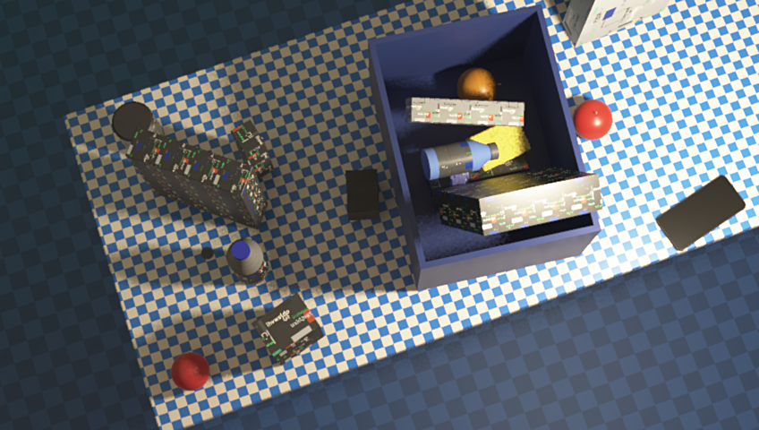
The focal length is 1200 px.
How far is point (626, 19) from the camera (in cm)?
220.3
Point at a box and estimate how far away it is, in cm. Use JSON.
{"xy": [519, 200], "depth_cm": 186.2}
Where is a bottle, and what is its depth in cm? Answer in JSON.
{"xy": [457, 158], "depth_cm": 198.4}
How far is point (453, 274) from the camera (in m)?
2.045
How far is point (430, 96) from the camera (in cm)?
221.6
